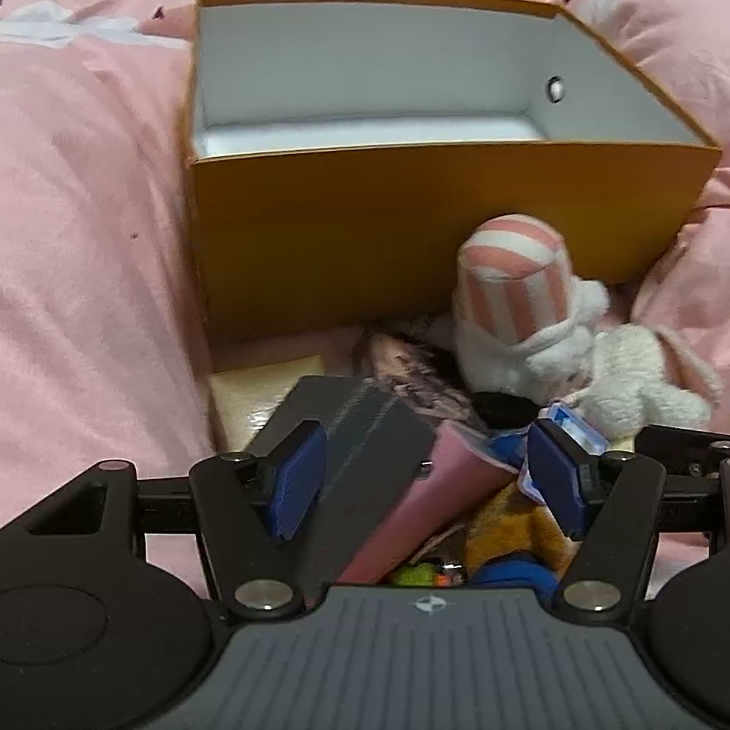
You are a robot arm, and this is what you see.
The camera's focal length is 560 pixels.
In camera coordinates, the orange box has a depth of 427 mm.
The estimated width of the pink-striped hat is 54 mm.
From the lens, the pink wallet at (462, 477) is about 228 mm away.
